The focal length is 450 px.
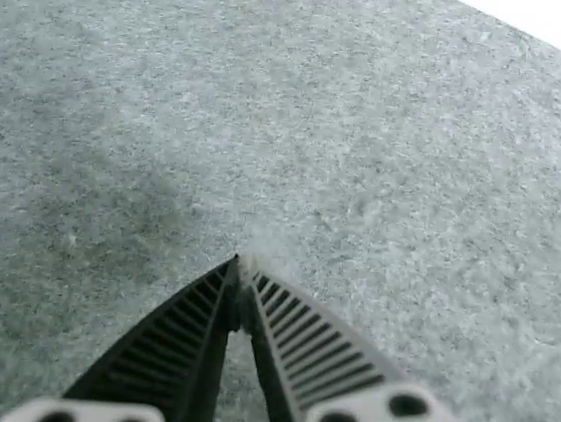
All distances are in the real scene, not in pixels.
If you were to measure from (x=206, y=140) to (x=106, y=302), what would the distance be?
10.6cm

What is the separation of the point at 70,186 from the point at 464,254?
21.6cm

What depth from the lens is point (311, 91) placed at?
11.44 inches

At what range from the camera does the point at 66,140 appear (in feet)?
0.803

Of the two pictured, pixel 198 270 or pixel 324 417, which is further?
pixel 198 270

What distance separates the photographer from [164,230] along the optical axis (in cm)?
22.9

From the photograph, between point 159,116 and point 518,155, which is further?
point 518,155

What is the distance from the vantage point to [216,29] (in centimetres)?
30.3

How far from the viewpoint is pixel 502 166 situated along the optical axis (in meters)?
0.287

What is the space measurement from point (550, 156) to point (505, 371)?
15.1 cm

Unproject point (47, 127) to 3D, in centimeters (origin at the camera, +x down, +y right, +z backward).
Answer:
(-4.7, -13.0, -24.6)

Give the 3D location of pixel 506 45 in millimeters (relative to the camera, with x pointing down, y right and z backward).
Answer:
(-125, 170, -344)

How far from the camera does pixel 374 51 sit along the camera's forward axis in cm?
31.7

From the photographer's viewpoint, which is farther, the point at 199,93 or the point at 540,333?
the point at 199,93

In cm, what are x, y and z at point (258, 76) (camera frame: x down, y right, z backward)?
(-8.7, -1.4, -28.9)

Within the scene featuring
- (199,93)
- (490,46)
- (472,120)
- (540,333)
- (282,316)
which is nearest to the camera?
(282,316)

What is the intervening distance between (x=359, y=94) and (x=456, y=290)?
0.449ft

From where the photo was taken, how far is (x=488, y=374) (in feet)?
0.730

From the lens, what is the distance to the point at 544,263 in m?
0.258

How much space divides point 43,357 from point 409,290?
176 millimetres

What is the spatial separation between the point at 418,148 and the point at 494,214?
59mm

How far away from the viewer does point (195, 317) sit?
10.9 cm

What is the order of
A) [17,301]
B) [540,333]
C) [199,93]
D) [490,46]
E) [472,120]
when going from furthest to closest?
[490,46], [472,120], [199,93], [540,333], [17,301]
